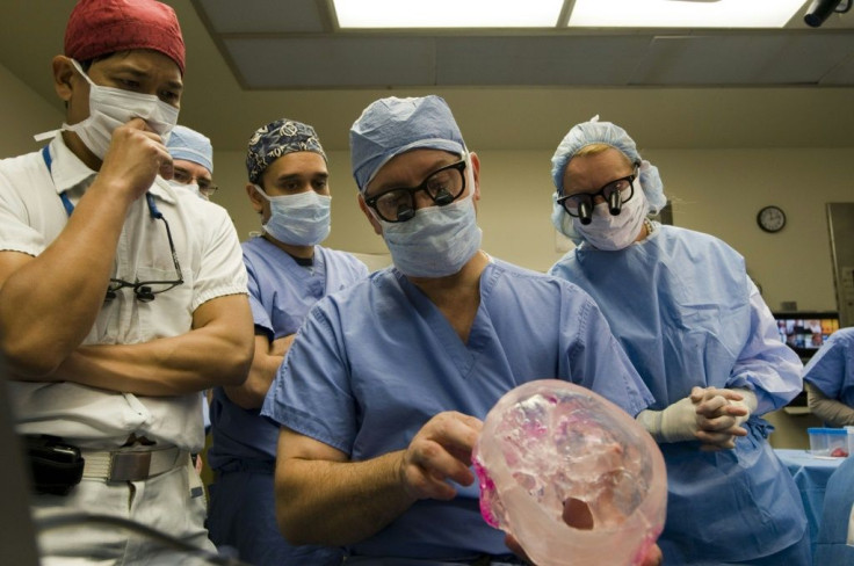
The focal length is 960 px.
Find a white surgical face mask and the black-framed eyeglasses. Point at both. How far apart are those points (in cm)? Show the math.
White surgical face mask: at (118, 115), depth ≈ 149.4 cm
Black-framed eyeglasses: at (150, 285), depth ≈ 146.3 cm
Gap across the image ≈ 27.0 cm
Depth gap = 149.4 − 146.3 = 3.1 cm
Straight-line distance = √(gap across the image² + depth gap²) = √(27.0² + 3.1²) = 27.2 cm
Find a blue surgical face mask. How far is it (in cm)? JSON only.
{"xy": [435, 239], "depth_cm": 144.9}
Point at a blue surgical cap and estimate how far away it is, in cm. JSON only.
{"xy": [400, 132], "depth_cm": 143.8}
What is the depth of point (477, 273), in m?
1.537
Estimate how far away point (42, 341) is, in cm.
128.1
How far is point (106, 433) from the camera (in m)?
1.330
